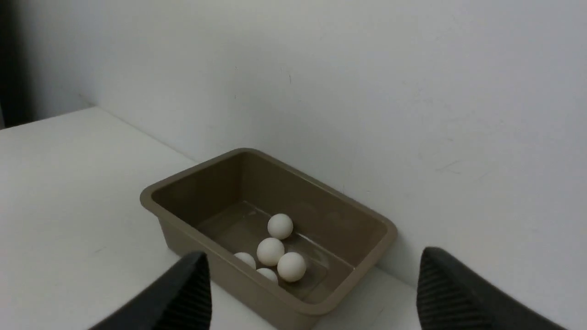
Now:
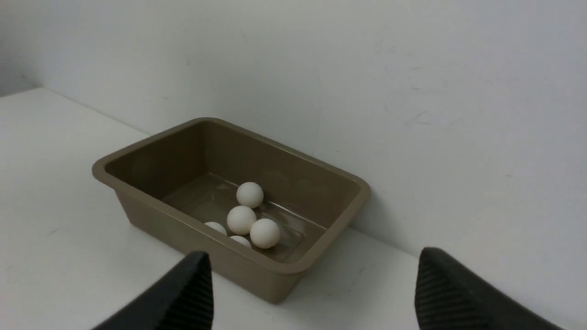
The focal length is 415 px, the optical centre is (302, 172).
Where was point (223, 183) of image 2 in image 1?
[255, 211]
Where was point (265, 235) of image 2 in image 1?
[291, 269]
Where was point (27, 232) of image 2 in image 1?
[75, 248]
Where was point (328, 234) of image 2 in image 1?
[353, 276]
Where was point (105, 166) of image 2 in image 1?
[152, 194]
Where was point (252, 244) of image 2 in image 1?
[279, 278]
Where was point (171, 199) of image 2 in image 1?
[206, 224]
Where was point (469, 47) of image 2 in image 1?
[502, 105]
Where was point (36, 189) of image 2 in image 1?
[85, 207]
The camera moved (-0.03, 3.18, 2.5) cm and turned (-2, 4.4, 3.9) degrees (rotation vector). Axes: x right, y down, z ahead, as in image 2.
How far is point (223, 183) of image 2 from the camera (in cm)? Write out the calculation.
Same point in image 1: (255, 211)
Lens distortion: small
Corrected for the turn = (255, 211) rotated by (2, -4.4, -3.9) degrees = (225, 201)
Shift in y = 201 − 183 = 18 px
Pixels from centre = 201 − 172 = 29 px
Depth = (focal length × move down − pixels from centre × move ahead) / shift = (415 × 3.18 − 29 × 2.5) / 18 = (1319.7 − 72.5) / 18 = 1247.2 / 18 = 69.3 cm
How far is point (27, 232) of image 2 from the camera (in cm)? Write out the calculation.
Same point in image 1: (75, 248)
Lens distortion: small
Corrected for the turn = (75, 248) rotated by (2, -4.4, -3.9) degrees = (39, 253)
Shift in y = 253 − 232 = 21 px
Pixels from centre = 253 − 172 = 81 px
Depth = (focal length × move down − pixels from centre × move ahead) / shift = (415 × 3.18 − 81 × 2.5) / 21 = (1319.7 − 202.5) / 21 = 1117.2 / 21 = 53.2 cm
